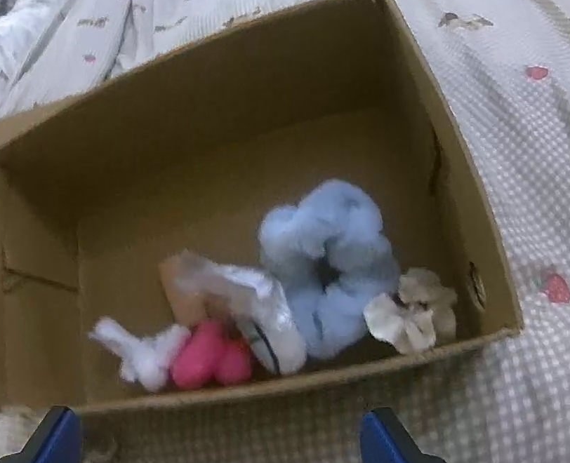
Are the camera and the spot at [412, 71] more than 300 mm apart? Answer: no
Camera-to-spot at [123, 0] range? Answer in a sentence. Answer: By my estimate, the spot at [123, 0] is 854 mm from the camera.
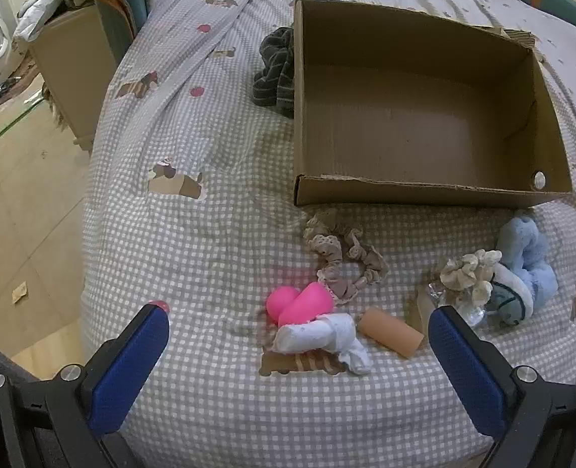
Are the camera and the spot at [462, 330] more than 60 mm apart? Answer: yes
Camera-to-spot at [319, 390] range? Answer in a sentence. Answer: By my estimate, the spot at [319, 390] is 195 mm from the camera.
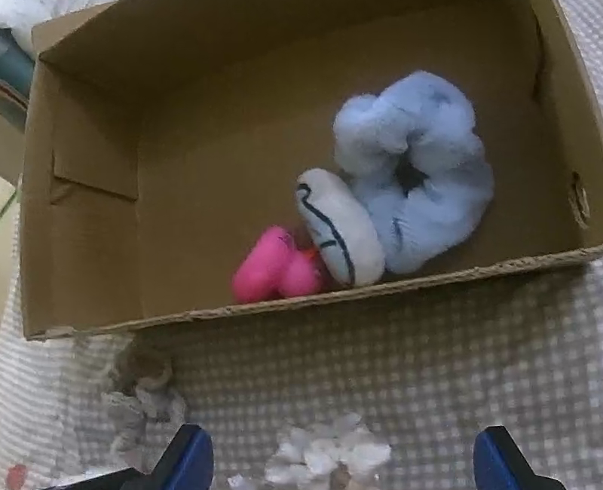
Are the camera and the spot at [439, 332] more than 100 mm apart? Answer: yes
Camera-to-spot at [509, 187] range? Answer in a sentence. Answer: By my estimate, the spot at [509, 187] is 223 mm from the camera.
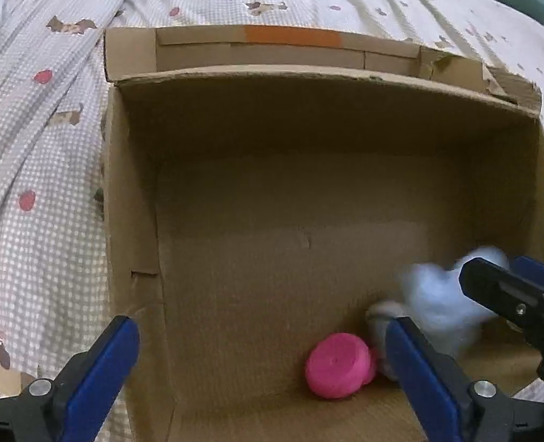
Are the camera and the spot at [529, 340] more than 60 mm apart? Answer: yes
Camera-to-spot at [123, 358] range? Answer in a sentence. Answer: By my estimate, the spot at [123, 358] is 95 mm from the camera.
